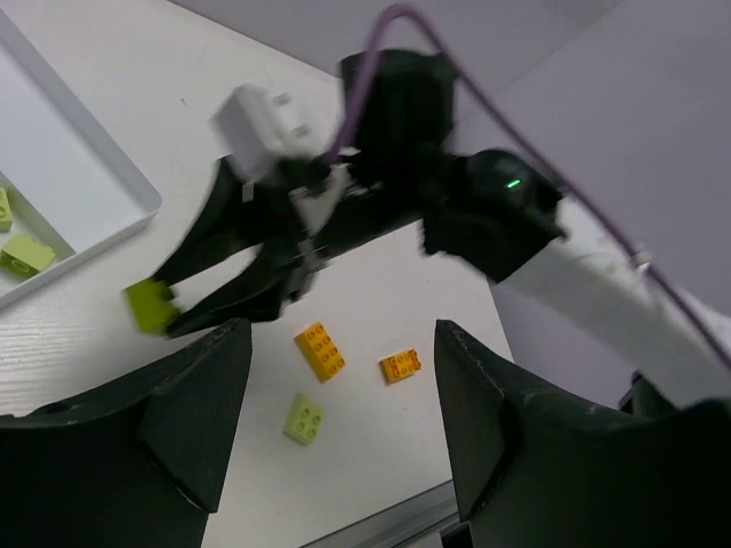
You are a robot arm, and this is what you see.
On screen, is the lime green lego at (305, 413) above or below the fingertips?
Below.

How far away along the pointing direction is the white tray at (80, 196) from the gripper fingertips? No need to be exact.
25cm.

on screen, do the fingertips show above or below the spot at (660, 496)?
Above.

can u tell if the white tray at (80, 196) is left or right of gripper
Left.

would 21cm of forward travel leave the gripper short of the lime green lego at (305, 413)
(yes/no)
No.

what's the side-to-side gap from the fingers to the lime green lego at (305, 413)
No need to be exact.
5cm left.

